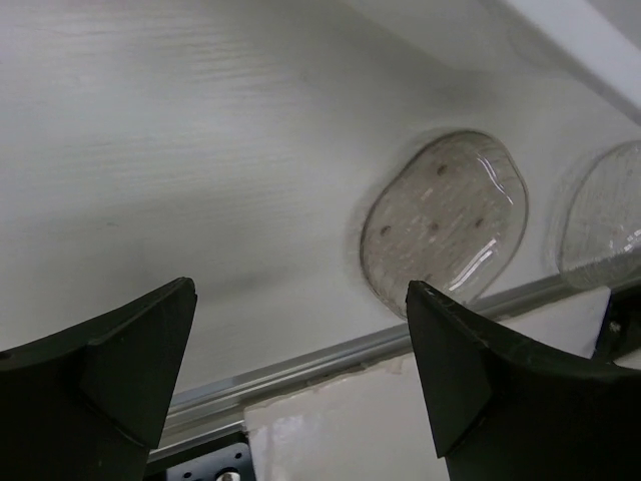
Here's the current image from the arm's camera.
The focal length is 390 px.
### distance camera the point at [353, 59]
23.9 centimeters

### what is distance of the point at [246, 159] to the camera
23.7 centimeters

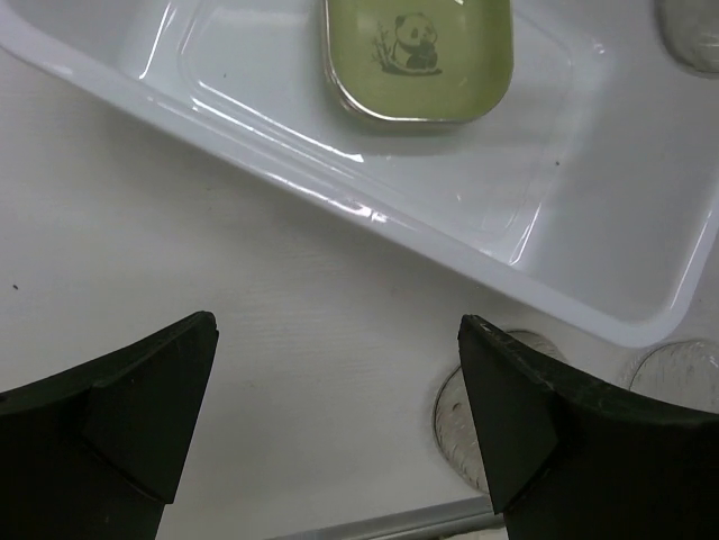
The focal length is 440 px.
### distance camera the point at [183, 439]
12.4 centimeters

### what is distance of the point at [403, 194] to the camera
37.5 centimeters

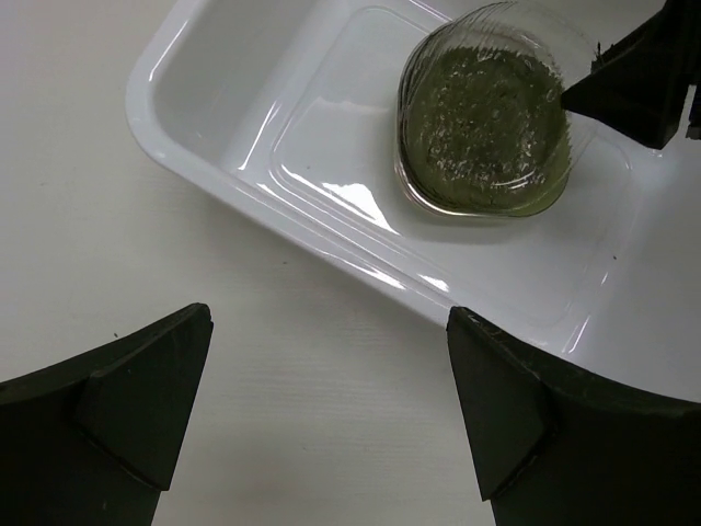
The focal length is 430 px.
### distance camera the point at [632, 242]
40.9 centimeters

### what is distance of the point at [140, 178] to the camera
37.4 centimeters

